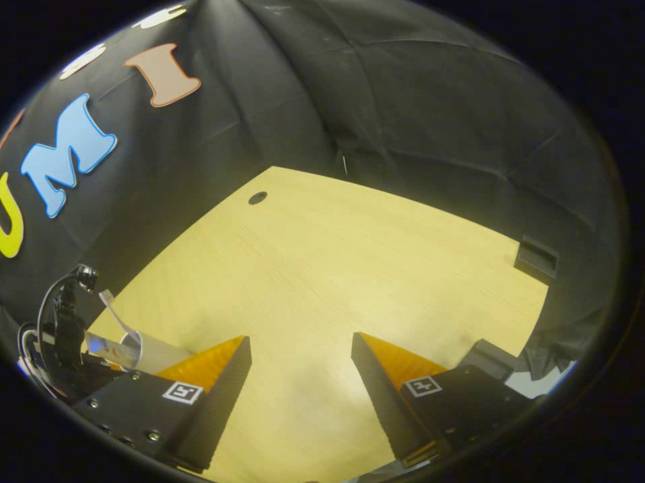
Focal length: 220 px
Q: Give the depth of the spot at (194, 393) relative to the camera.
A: It's 5.6 cm away.
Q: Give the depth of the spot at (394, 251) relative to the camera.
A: It's 30.8 cm away.
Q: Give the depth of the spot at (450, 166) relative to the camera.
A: It's 43.8 cm away.
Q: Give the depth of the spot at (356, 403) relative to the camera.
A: It's 17.1 cm away.
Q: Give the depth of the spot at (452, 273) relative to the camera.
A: It's 25.0 cm away.
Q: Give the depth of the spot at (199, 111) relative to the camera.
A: It's 46.1 cm away.
